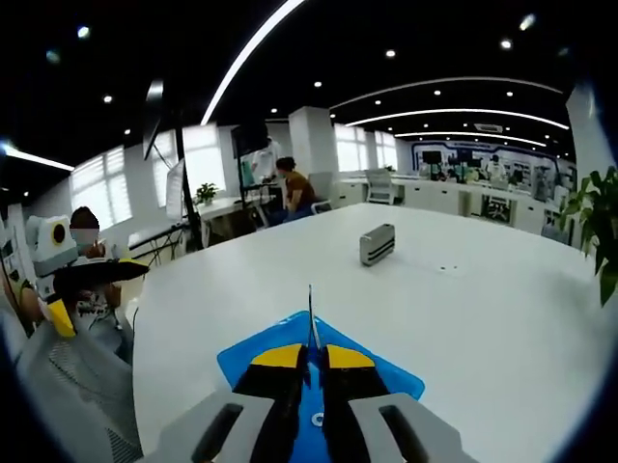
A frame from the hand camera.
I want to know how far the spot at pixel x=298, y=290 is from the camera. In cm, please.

That's 37.5 centimetres.

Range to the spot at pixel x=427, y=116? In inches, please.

About 148.2 inches.

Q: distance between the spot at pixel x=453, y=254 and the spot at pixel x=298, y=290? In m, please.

They're about 0.389 metres apart.

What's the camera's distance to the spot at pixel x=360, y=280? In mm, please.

385 millimetres.

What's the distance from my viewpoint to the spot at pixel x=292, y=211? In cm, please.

Approximately 206.6 centimetres.

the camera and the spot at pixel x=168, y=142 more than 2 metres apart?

Yes.

